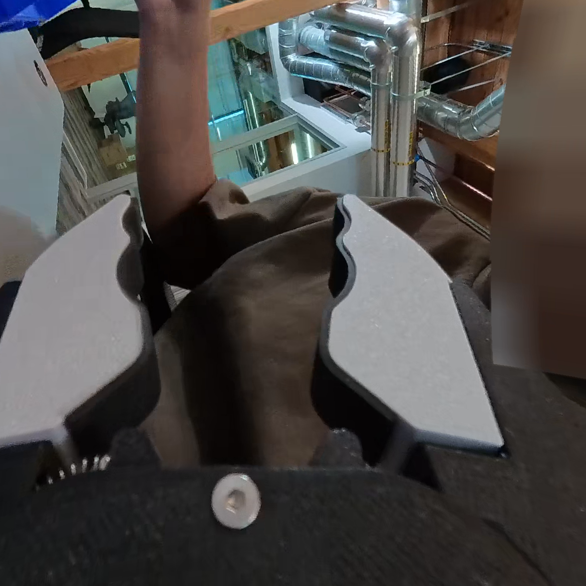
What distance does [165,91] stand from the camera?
31.9cm

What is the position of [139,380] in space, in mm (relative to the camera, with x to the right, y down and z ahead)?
(-27, 15, 71)

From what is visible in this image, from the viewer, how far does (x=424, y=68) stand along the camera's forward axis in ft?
10.818

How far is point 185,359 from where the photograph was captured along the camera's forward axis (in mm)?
292

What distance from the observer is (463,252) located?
1.094 ft

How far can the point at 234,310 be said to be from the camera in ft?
0.970

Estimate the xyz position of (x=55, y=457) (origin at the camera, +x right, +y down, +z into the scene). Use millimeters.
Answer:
(-36, 24, 62)

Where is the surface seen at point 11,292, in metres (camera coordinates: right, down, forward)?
(-0.061, -0.001, 0.081)

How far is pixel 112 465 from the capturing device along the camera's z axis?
59mm

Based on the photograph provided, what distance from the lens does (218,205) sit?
41.2 centimetres

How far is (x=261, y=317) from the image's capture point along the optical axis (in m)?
0.291

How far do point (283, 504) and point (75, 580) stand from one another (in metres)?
0.024

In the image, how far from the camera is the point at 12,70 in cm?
33.0
